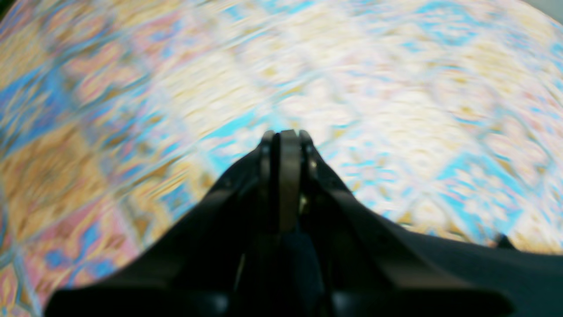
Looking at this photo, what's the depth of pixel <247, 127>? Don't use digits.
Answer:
Twenty-six centimetres.
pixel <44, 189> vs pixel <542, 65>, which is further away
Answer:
Pixel <542, 65>.
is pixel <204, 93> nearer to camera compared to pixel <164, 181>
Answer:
No.
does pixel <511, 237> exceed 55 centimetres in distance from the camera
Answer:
No.
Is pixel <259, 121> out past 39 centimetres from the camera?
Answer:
No.
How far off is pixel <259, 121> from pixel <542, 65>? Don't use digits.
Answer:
Forty-two centimetres.
